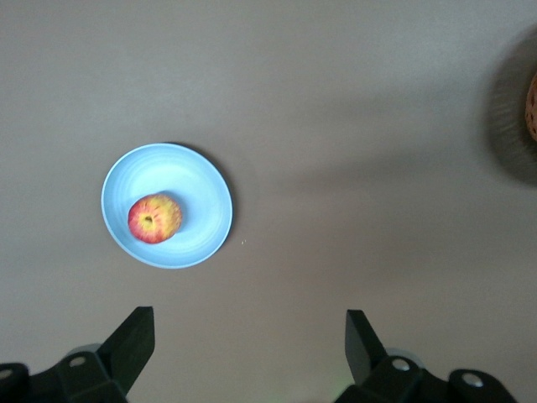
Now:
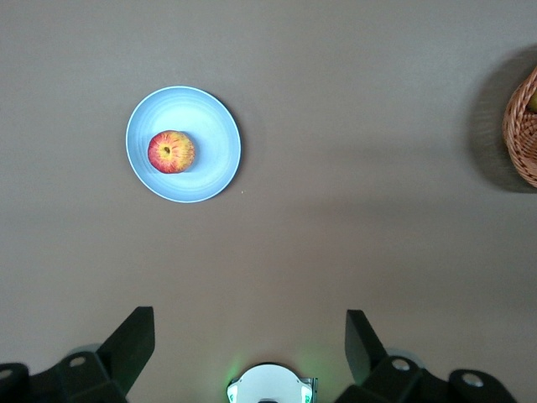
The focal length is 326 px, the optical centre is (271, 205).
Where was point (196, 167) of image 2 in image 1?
[187, 226]
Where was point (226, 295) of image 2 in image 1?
[246, 352]
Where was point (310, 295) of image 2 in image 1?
[338, 337]
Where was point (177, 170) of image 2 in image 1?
[165, 238]
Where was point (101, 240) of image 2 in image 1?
[101, 318]
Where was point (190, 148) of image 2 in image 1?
[175, 211]
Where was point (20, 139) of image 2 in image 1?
out of view
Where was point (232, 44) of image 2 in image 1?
[199, 85]
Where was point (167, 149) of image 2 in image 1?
[149, 219]
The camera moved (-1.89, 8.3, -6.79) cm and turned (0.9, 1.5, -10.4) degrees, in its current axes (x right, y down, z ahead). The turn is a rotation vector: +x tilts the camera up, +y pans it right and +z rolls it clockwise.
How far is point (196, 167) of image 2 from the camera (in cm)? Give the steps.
Same point in image 1: (187, 226)
Lens distortion: small
Without the rotation = (187, 226) rotated by (-0.9, -1.5, 10.4) degrees = (175, 215)
Shift in y = 215 − 167 = 48 px
Pixels from centre = 215 − 205 = 10 px
Depth = (focal length × move down − pixels from centre × move ahead) / shift = (326 × 8.3 − 10 × (-6.79)) / 48 = (2705.8 − (-67.9)) / 48 = 2773.7 / 48 = 57.8 cm
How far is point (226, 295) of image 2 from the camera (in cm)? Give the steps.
Same point in image 1: (246, 352)
Lens distortion: small
Without the rotation = (246, 352) rotated by (-0.9, -1.5, 10.4) degrees = (210, 351)
Shift in y = 351 − 295 = 56 px
Pixels from centre = 351 − 205 = 146 px
Depth = (focal length × move down − pixels from centre × move ahead) / shift = (326 × 8.3 − 146 × (-6.79)) / 56 = (2705.8 − (-991.34)) / 56 = 3697.14 / 56 = 66.0 cm
